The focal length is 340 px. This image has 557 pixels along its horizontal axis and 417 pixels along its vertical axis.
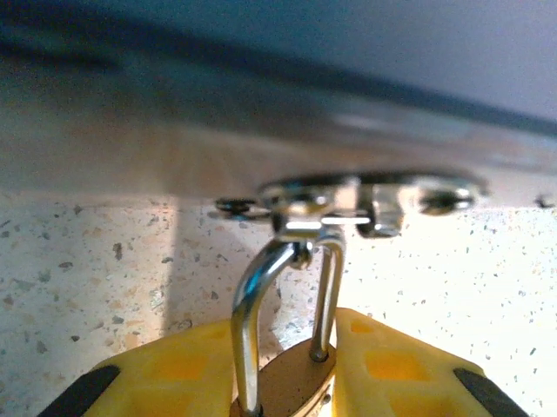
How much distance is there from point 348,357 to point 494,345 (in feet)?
0.40

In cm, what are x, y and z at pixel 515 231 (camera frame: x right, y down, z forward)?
(11.5, 1.1, 16.3)

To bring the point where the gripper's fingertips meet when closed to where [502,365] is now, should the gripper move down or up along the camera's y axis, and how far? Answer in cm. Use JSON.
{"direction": "down", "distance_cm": 3.7}

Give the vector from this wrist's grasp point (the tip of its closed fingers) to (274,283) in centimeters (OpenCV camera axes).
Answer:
(-0.2, -1.0, 1.4)

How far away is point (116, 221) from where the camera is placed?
89 mm

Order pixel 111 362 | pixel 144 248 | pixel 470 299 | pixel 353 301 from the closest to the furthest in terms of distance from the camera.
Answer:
pixel 111 362 → pixel 144 248 → pixel 353 301 → pixel 470 299

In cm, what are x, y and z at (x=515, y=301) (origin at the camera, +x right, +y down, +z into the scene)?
(11.2, 4.4, 15.9)

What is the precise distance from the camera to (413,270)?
0.435 ft

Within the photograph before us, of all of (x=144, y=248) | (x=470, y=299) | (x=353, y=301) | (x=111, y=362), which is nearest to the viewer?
(x=111, y=362)

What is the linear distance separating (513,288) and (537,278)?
21mm

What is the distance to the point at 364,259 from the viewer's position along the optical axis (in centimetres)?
12.3

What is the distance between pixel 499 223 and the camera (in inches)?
6.22

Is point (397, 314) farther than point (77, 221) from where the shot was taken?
Yes

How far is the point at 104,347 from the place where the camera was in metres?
0.09

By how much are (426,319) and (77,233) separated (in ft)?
0.41

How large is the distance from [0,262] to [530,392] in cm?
21.3

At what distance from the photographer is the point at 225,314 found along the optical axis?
3.92 inches

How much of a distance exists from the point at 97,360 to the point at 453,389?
0.265 ft

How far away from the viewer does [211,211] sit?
0.325 feet

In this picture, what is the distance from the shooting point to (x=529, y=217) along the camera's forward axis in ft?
0.55

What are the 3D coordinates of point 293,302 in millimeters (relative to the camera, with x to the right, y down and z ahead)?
(5, 31, 109)

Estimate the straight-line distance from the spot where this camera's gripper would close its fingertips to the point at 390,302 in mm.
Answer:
52

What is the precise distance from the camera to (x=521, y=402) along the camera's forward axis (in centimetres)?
15.5

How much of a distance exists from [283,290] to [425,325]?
0.07m

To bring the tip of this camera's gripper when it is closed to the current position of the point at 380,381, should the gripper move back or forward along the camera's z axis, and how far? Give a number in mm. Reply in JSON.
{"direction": "back", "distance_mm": 33}

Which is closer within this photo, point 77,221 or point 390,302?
point 77,221

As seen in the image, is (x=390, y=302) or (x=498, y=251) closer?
(x=390, y=302)
